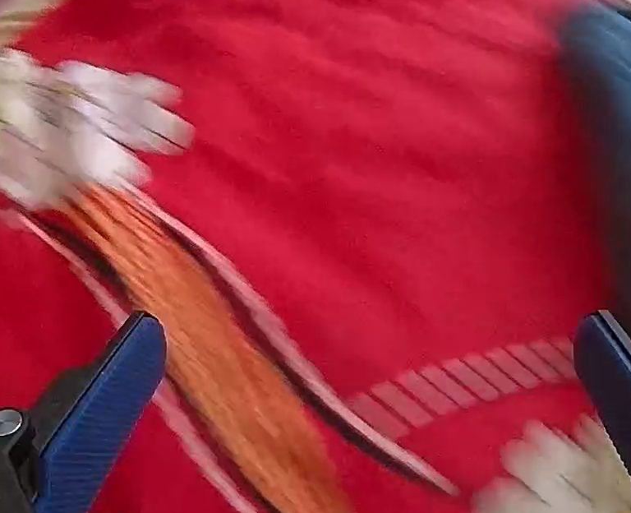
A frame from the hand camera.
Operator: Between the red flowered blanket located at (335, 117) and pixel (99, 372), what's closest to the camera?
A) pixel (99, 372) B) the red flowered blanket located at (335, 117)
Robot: A)
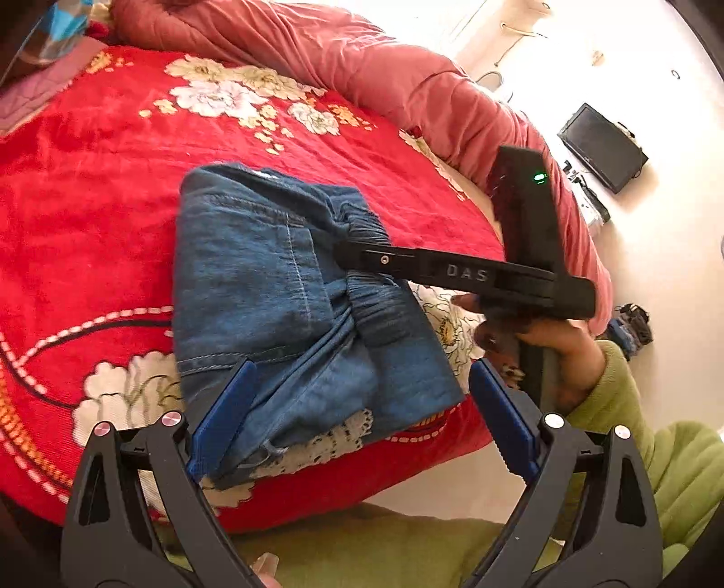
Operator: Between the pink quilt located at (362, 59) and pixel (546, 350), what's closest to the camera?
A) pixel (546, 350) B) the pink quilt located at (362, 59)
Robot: A)
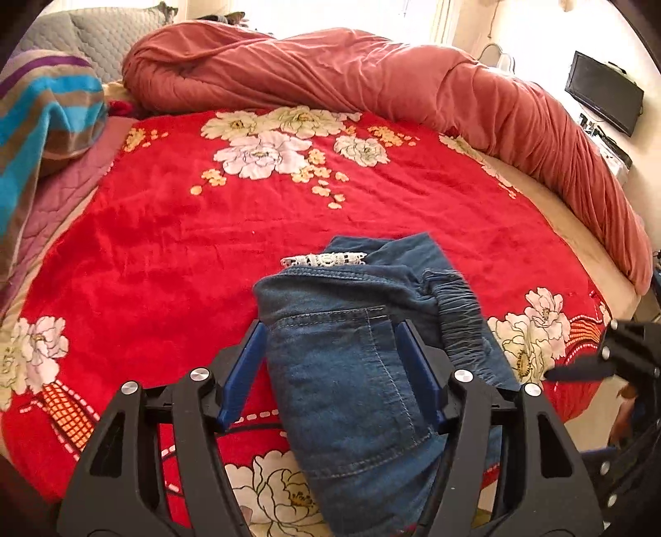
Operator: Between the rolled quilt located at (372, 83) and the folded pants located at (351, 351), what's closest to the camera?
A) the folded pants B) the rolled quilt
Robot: A)
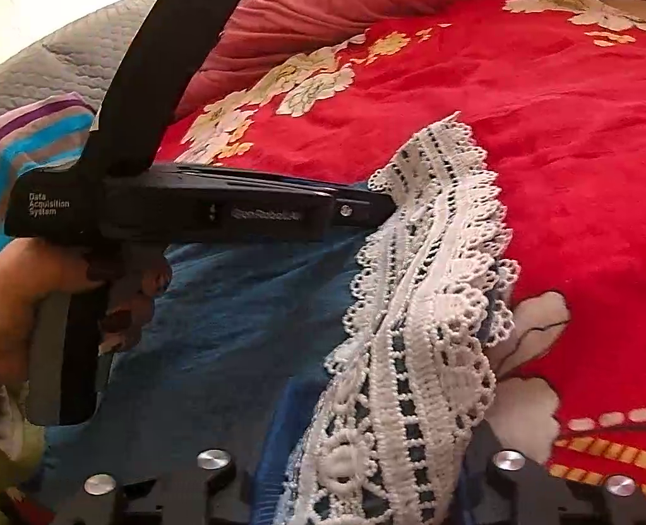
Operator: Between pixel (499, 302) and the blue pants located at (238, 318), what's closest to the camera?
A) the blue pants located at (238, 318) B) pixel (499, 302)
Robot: B)
